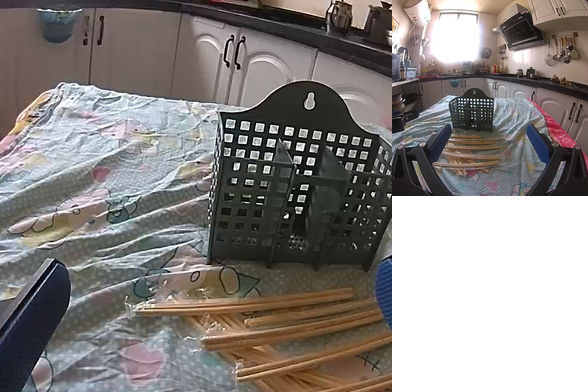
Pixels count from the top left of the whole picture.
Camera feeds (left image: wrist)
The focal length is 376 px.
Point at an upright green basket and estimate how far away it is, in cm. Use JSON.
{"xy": [303, 190], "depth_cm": 33.0}
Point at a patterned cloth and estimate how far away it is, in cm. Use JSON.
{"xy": [72, 202], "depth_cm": 38.4}
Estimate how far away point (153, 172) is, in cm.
47.2
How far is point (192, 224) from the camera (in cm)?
38.9
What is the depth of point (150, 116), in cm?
64.0
